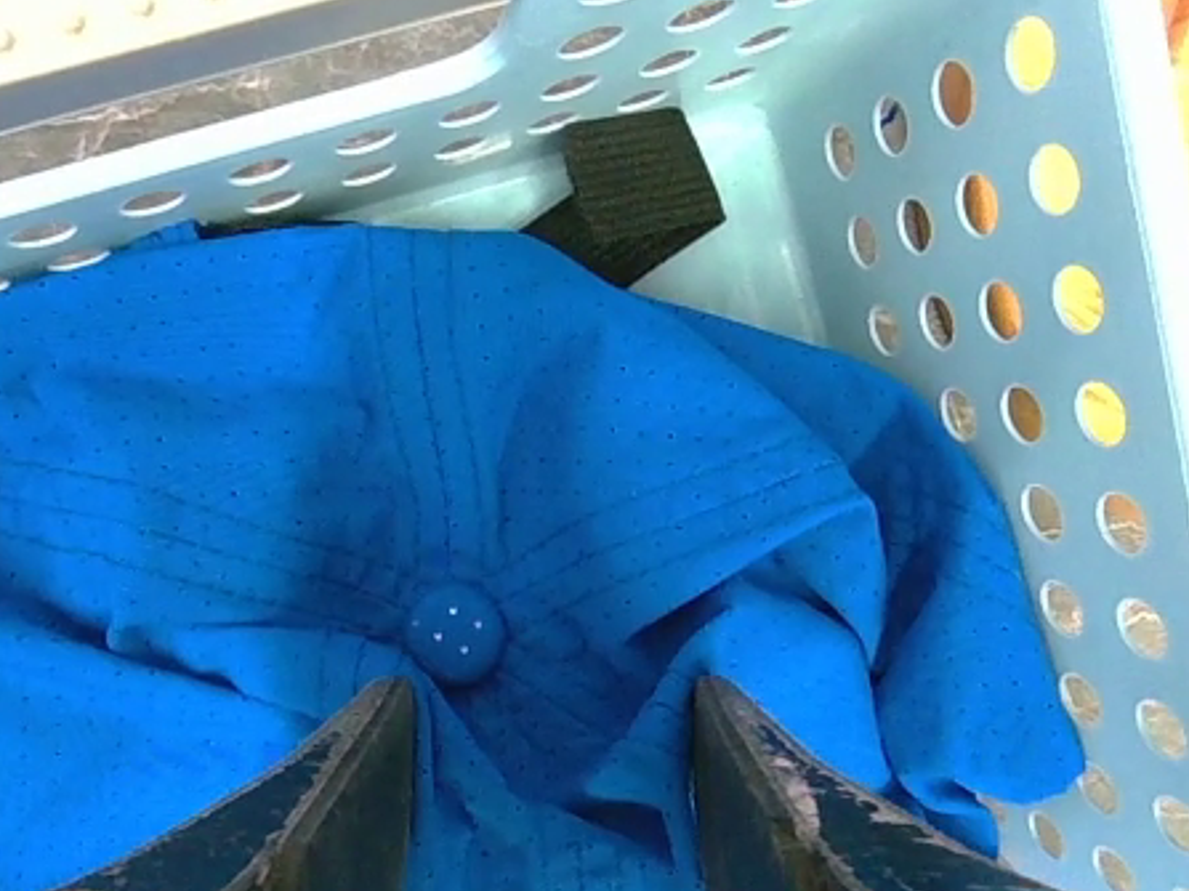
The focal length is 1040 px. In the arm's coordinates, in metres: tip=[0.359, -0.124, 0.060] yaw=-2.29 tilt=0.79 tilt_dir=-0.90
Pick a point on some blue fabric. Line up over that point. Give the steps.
Blue fabric: pixel (91, 535)
Going straight down, the gripper lands at: (547, 697)
Gap right in the image ~ -0.063 m
Gap up in the image ~ 0.025 m
Image right, in the arm's axes = (cos(yaw), sin(yaw)) = (cos(-2.29), sin(-2.29)) = (-0.659, -0.752)
Image up, in the arm's axes = (-sin(yaw), cos(yaw)) = (0.752, -0.659)
Move = gap right * image right + gap up * image up = -0.063 * (-0.659, -0.752) + 0.025 * (0.752, -0.659) = (0.060, 0.031) m
New position = tip + move = (0.359, -0.124) + (0.060, 0.031) = (0.419, -0.093) m
Distance to move = sqrt(0.060**2 + 0.031**2) = 0.068 m
Lined up before moving (within 0.02 m)? 0.068 >= 0.02, so no
